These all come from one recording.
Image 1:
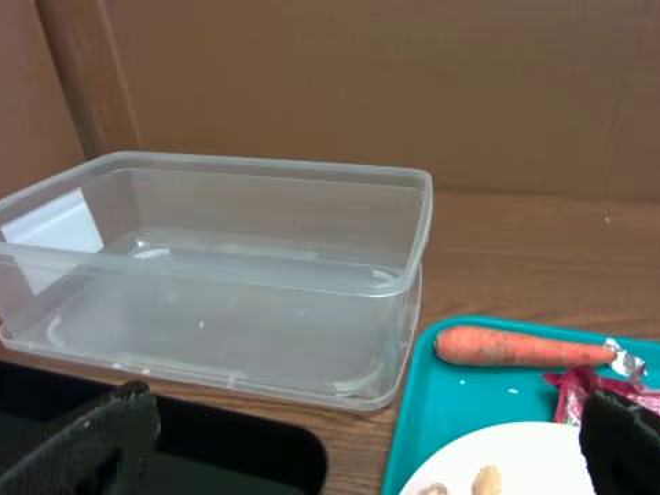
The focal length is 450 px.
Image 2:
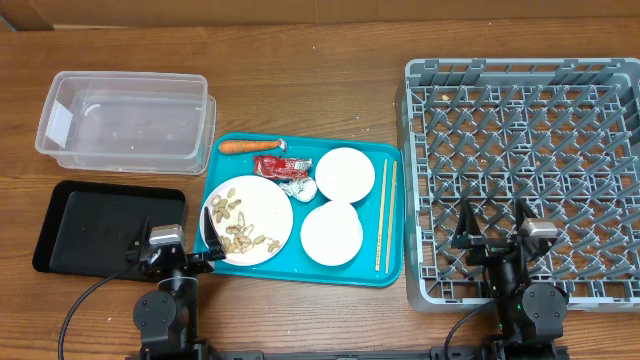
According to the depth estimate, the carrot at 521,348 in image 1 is 0.30 metres from the camera.
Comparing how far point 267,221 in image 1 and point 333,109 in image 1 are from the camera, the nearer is point 267,221 in image 1.
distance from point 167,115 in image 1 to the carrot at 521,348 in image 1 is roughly 0.57 metres
